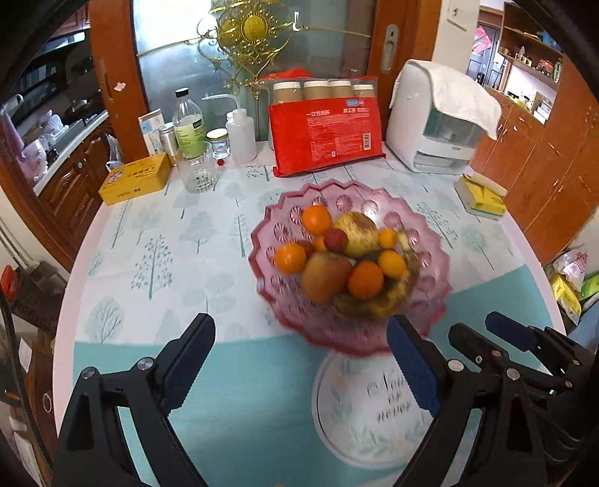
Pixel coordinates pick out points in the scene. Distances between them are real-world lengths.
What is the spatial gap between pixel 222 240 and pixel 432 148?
0.512m

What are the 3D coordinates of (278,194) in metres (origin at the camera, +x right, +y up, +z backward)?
(-0.039, 0.116, -0.444)

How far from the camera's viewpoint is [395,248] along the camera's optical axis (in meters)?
0.340

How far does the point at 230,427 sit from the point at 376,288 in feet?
0.810

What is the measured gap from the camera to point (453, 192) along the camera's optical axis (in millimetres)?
495

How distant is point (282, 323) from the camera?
0.227 metres

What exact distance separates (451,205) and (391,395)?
45.4 cm

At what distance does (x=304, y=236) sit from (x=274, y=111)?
0.252 metres

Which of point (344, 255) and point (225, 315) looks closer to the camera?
point (225, 315)

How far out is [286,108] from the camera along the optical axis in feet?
1.225

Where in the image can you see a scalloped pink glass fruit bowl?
[431, 262]

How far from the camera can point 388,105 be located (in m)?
0.525

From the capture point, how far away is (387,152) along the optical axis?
576 millimetres

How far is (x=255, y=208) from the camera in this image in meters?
0.420

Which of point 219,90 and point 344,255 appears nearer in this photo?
point 344,255

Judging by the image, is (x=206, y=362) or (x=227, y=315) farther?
(x=227, y=315)

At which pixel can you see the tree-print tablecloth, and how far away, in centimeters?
[169,244], 36.5 centimeters

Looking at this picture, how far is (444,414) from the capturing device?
0.150 ft

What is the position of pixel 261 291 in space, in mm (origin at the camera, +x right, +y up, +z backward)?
(-40, -41, -246)
